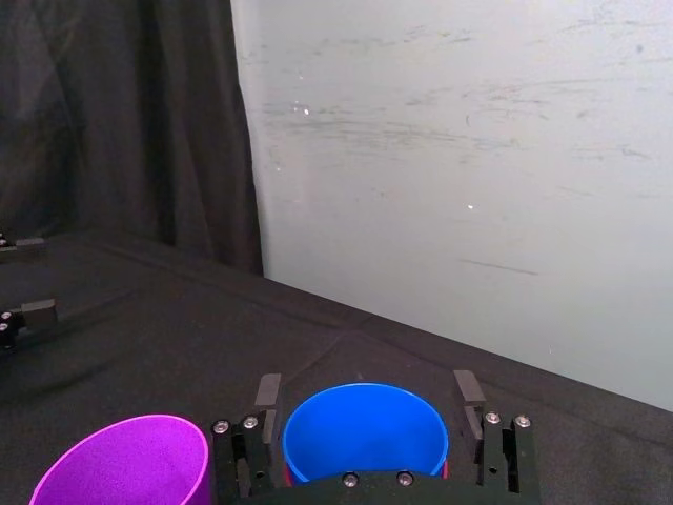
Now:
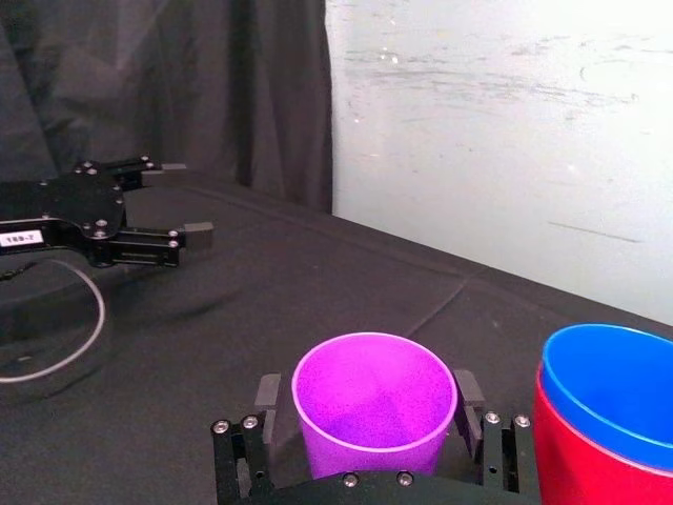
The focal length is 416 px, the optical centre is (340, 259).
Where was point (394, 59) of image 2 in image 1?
[306, 111]
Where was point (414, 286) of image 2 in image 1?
[294, 341]
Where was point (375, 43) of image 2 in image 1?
[288, 96]
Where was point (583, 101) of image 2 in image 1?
[472, 146]
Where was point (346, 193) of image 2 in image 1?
[275, 238]
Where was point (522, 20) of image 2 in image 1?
[411, 74]
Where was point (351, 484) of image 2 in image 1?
on the gripper
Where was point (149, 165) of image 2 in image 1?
[2, 242]
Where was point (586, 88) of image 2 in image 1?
[473, 134]
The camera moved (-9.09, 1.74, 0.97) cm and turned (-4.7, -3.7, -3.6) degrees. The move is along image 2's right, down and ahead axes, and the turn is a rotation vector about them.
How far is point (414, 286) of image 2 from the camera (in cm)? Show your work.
In image 1: (294, 341)
Lens distortion: small
Corrected for the turn = (294, 341) rotated by (4.7, 3.7, 3.6) degrees = (318, 304)
Parallax in x = 318 - 414 = -96 px
Pixels from centre = 318 - 340 = -22 px
Depth = (focal length * move right - pixels from centre * move ahead) / parallax = (416 * (-9.09) - (-22) * 0.97) / (-96) = (-3781.44 - (-21.34)) / (-96) = -3760.1 / (-96) = 39.2 cm
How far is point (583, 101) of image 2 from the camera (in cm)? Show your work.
In image 1: (472, 146)
Lens distortion: small
Corrected for the turn = (472, 146) rotated by (4.7, 3.7, 3.6) degrees = (514, 115)
Parallax in x = 514 - 583 = -69 px
Pixels from centre = 514 - 340 = 174 px
Depth = (focal length * move right - pixels from centre * move ahead) / parallax = (416 * (-9.09) - 174 * 0.97) / (-69) = (-3781.44 - 168.78) / (-69) = -3950.22 / (-69) = 57.2 cm
